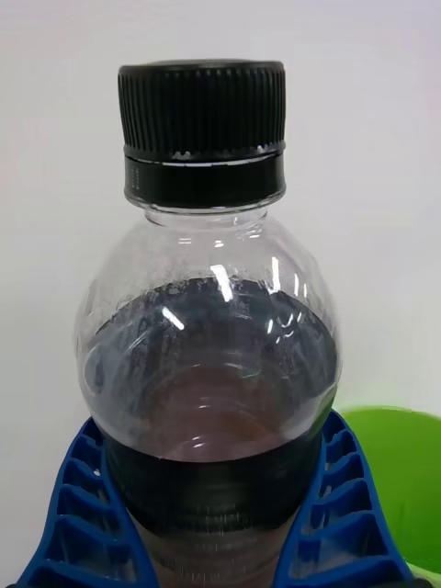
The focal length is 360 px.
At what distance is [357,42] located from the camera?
0.241 m

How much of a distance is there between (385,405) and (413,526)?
12.0cm

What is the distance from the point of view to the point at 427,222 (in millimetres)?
311

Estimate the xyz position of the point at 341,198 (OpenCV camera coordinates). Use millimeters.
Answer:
(90, -72, 266)

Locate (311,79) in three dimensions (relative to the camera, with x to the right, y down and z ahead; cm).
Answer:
(6.2, -14.6, 24.1)

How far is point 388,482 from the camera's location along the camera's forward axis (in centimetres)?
34.5

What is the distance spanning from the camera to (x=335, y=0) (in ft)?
0.760

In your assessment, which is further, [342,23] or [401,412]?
[401,412]

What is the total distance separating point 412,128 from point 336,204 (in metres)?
0.088

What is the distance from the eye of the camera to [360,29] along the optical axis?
23.9cm

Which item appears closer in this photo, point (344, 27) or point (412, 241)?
point (344, 27)

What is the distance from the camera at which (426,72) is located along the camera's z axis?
0.268 metres

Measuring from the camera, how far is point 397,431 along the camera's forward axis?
1.107 feet

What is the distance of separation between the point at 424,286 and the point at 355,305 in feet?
0.289

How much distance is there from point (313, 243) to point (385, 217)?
0.067 metres

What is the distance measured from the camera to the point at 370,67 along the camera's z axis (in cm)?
24.7

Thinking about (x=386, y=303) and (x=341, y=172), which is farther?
(x=386, y=303)

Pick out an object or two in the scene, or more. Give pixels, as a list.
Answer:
- bottle [207, 368]
